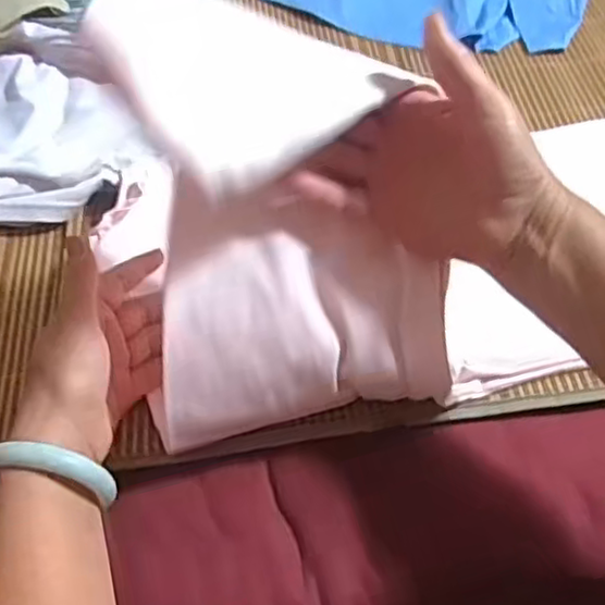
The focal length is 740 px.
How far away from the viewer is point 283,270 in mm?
434

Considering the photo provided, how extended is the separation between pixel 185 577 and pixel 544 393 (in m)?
0.254

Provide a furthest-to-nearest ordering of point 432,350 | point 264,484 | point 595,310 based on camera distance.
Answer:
point 264,484 > point 432,350 > point 595,310

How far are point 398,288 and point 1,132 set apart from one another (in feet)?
1.364

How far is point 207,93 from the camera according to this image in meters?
0.370

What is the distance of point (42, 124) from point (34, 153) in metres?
0.033

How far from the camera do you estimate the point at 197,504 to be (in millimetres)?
474

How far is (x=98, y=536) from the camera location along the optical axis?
0.404 meters

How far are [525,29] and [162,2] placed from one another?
47.8 cm

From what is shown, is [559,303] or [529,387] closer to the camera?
[559,303]

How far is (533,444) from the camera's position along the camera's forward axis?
47.8cm

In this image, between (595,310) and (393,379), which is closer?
(595,310)

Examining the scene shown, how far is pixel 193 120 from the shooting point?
358mm

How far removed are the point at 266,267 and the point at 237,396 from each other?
7.8cm

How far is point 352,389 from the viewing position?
0.448m

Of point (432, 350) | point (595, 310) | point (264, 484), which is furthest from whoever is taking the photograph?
point (264, 484)

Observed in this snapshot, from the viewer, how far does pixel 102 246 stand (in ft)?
1.844

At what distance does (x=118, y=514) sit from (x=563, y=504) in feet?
0.912

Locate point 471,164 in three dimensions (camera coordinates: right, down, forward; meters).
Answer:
(0.091, -0.074, 0.393)

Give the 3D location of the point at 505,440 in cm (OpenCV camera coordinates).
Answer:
(13.1, 8.9, 47.8)

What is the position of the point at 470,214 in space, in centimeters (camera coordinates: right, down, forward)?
(9.1, -4.8, 39.9)

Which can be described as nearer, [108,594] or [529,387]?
[108,594]

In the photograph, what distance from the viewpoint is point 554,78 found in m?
0.714
